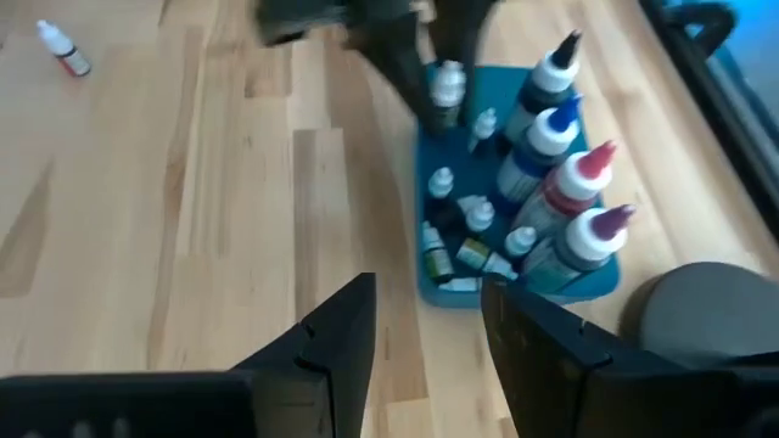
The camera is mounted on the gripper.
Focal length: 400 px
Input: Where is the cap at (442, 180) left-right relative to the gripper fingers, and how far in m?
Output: Maybe 0.022 meters to the right.
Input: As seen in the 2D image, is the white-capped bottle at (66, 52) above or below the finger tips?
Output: The white-capped bottle at (66, 52) appears above the finger tips in the 2D image.
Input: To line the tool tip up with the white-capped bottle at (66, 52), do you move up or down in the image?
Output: I'd say up.
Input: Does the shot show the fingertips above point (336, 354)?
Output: Yes.
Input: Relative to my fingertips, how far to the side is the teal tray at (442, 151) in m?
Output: 0.029 meters to the right or so.
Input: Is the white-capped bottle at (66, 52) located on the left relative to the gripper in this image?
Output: yes
